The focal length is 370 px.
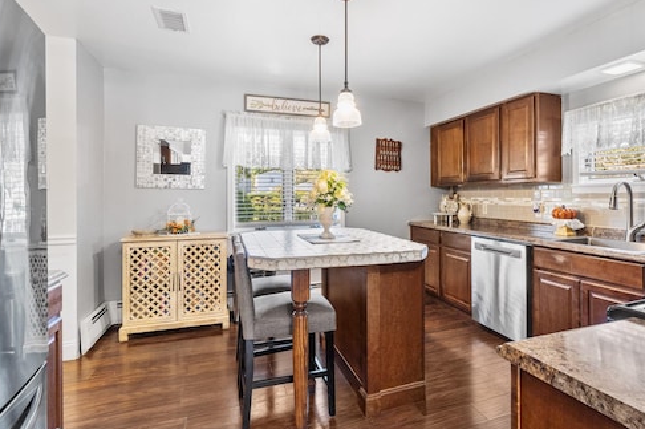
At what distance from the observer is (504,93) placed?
326cm

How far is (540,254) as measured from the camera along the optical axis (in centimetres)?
270

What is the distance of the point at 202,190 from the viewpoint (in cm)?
398

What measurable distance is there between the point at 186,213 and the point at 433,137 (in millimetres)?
3136

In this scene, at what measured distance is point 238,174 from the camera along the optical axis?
4090mm

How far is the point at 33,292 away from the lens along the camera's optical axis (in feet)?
3.94

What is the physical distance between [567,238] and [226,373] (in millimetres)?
2810

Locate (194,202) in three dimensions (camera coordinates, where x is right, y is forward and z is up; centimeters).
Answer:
(-133, 396, 14)

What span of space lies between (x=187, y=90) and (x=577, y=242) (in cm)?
393

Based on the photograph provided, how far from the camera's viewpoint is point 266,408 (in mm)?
2276

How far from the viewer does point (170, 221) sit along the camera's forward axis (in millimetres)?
3838

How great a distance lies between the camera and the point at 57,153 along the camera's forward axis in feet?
9.76

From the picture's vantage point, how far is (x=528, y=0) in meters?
2.19

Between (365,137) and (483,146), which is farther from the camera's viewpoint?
(365,137)

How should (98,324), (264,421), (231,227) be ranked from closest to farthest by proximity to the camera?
(264,421)
(98,324)
(231,227)

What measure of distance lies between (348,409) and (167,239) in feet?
7.10

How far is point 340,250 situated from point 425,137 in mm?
3286

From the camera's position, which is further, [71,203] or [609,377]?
[71,203]

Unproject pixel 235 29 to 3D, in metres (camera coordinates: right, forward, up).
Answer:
(-0.66, 2.75, 1.41)

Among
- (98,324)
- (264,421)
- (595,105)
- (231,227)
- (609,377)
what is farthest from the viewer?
(231,227)

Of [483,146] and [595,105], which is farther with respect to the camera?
[483,146]

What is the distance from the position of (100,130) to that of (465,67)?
3.57 metres

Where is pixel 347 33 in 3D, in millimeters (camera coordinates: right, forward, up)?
(192, 2687, 1378)
